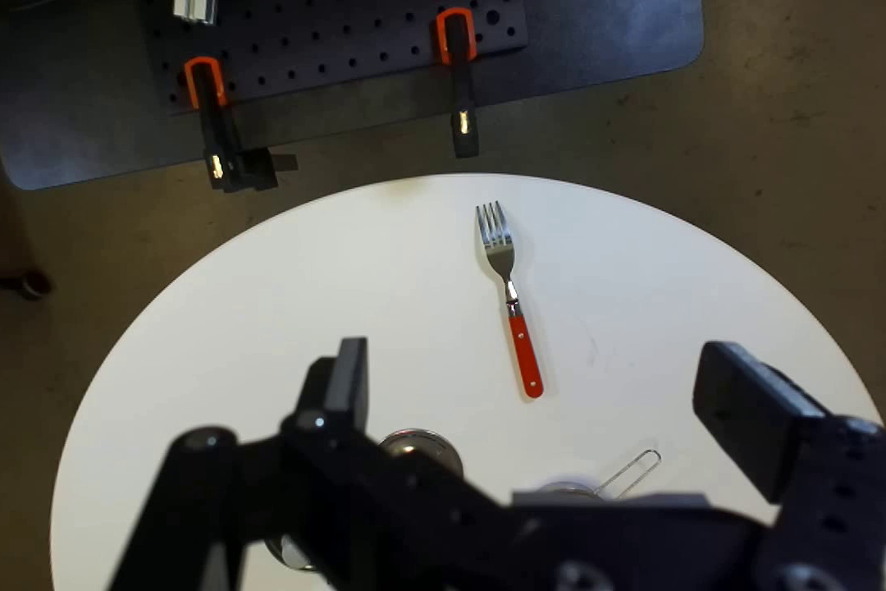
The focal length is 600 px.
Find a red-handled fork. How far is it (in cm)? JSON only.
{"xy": [494, 228], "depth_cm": 55.4}
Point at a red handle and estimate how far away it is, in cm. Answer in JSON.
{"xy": [519, 333], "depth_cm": 57.0}
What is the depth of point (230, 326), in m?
0.603
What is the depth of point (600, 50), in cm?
48.3
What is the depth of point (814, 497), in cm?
9.1
